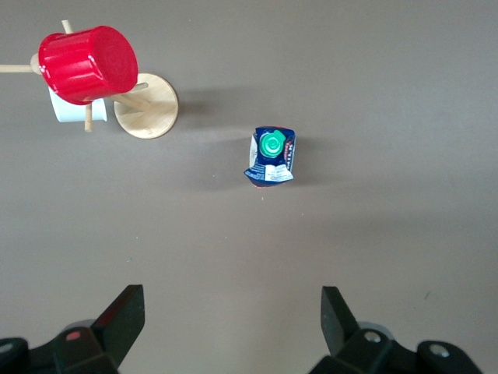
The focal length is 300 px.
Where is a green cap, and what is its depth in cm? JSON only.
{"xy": [272, 142], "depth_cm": 40.4}
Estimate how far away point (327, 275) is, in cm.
62.3
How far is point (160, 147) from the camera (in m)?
0.606
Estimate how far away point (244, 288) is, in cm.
63.5
